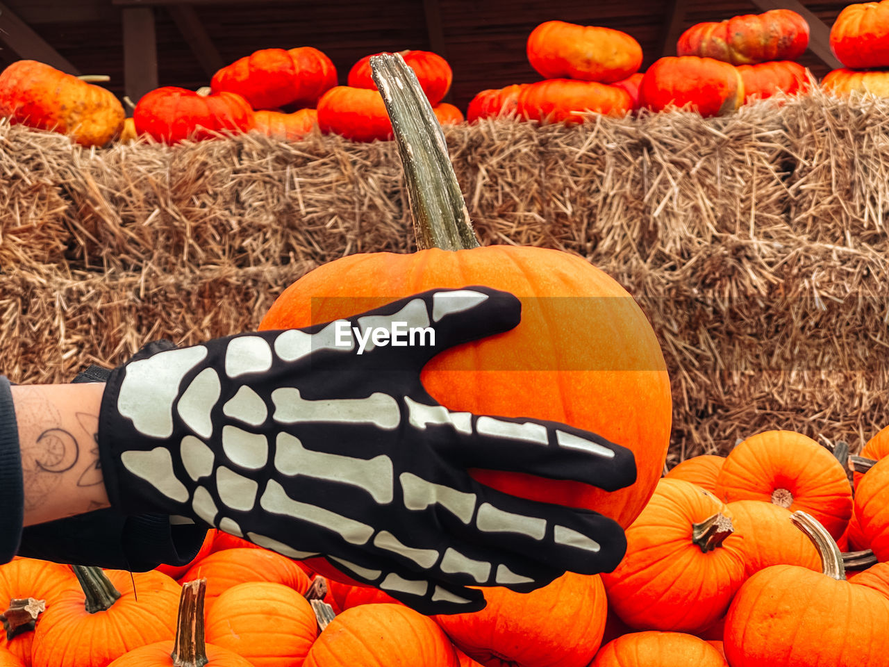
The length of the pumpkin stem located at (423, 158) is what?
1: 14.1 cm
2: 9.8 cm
2
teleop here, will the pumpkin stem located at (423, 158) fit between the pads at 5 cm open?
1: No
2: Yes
2
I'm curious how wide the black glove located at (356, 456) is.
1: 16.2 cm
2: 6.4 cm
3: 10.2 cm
3
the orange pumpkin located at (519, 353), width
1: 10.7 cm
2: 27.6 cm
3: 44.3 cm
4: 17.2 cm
4
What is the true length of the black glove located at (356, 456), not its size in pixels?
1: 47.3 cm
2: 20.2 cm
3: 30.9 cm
2
